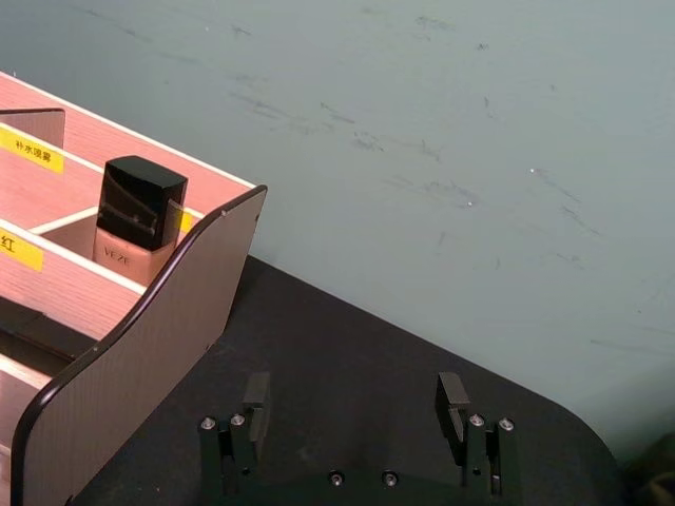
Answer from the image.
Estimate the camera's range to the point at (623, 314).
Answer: 0.408 metres from the camera.
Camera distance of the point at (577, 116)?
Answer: Roughly 0.359 metres.
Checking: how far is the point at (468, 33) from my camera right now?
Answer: Approximately 0.360 metres.
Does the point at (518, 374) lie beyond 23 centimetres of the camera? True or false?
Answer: True
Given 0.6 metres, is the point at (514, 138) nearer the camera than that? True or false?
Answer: True
